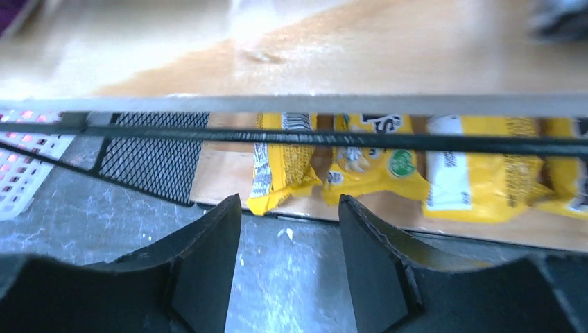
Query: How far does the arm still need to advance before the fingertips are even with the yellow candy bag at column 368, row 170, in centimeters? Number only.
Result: 2.9
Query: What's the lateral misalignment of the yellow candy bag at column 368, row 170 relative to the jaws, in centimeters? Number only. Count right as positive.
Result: 4.6
